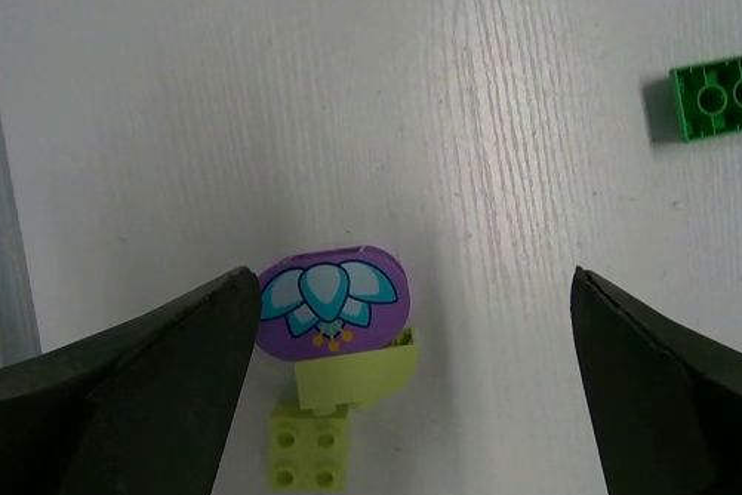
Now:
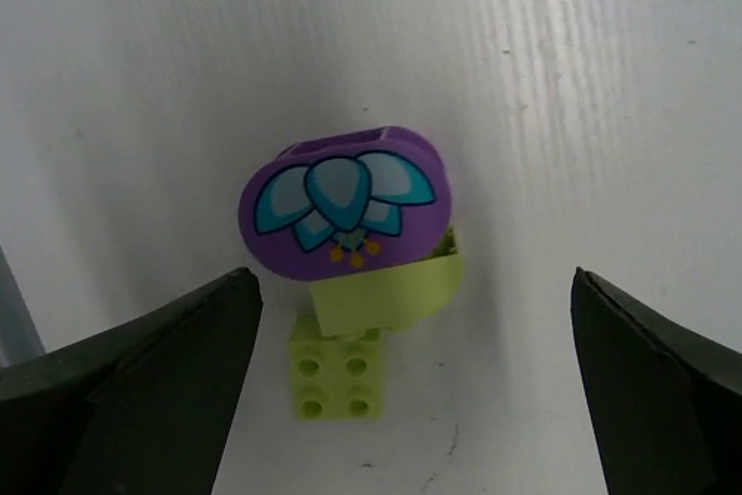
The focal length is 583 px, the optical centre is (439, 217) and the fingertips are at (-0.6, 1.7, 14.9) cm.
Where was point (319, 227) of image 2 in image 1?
[306, 317]
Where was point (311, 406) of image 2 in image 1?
[284, 476]
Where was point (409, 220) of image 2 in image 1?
[376, 314]
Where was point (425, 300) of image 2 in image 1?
[387, 381]
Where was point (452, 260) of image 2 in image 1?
[409, 348]
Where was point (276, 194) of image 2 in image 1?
[275, 290]
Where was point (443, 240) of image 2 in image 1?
[403, 334]
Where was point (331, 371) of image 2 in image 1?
[303, 444]
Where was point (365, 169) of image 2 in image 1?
[345, 274]
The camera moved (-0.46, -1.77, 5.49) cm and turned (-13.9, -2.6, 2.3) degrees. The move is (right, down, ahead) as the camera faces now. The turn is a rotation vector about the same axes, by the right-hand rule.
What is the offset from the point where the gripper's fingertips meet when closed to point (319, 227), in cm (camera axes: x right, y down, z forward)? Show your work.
Match in image 1: (306, 317)
Lens distortion: small
Corrected for the turn = (306, 317) rotated by (13.9, 2.6, -2.3) degrees = (336, 179)
Shift in y = 179 − 227 = -48 px
Pixels from centre = 179 − 217 = -38 px
Depth = (focal length × move down − pixels from centre × move ahead) ÷ shift = (583 × (-1.77) − (-38) × 5.49) ÷ (-48) = (-1031.91 − (-208.62)) ÷ (-48) = -823.29 ÷ (-48) = 17.2 cm
Right of the camera = (x − centre x) × depth ÷ focal length = (319 − 439) × 17.2 ÷ 583 = -3.5 cm
Down from the camera = (y − centre y) × depth ÷ focal length = (227 − 217) × 17.2 ÷ 583 = 0.3 cm
From the fingertips = (right, down, depth) − fingertips = (-3.5, 0.3, 17.2) − (-0.6, 1.7, 14.9) = (-2.9, -1.4, 2.3) cm
Between the fingers? no
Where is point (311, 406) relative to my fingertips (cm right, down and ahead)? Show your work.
Match in image 1: (284, 476)
Lens distortion: small
Corrected for the turn = (284, 476) rotated by (13.9, 2.6, -2.3) degrees = (329, 324)
Shift in y = 324 − 406 = -82 px
Pixels from centre = 324 − 217 = 107 px
Depth = (focal length × move down − pixels from centre × move ahead) ÷ shift = (583 × (-1.77) − 107 × 5.49) ÷ (-82) = (-1031.91 − 587.43) ÷ (-82) = -1619.34 ÷ (-82) = 19.7 cm
Right of the camera = (x − centre x) × depth ÷ focal length = (311 − 439) × 19.7 ÷ 583 = -4.3 cm
Down from the camera = (y − centre y) × depth ÷ focal length = (406 − 217) × 19.7 ÷ 583 = 6.4 cm
From the fingertips = (right, down, depth) − fingertips = (-4.3, 6.4, 19.7) − (-0.6, 1.7, 14.9) = (-3.7, 4.7, 4.8) cm
Between the fingers? no
